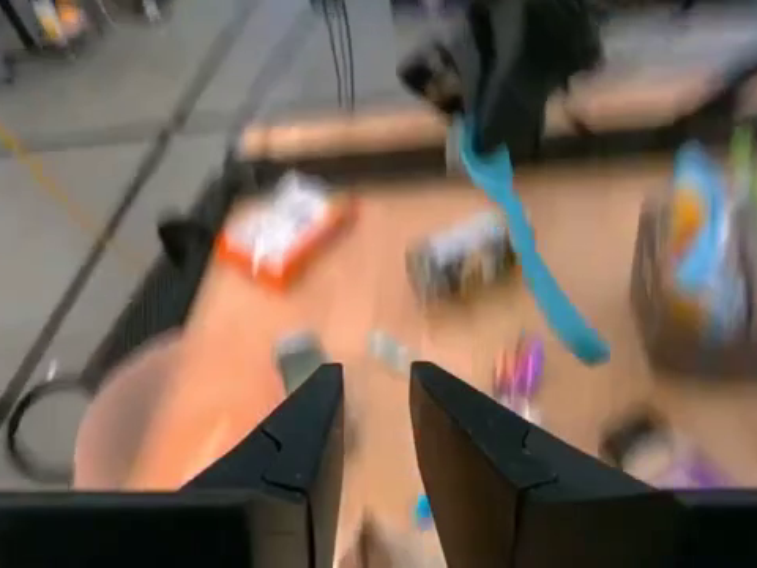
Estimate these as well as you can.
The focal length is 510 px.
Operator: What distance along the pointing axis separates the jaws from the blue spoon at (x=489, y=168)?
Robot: 6.5in
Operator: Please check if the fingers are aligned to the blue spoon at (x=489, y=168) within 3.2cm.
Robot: no
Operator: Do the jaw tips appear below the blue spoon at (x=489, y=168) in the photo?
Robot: yes
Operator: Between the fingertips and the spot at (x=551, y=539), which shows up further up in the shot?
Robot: the fingertips
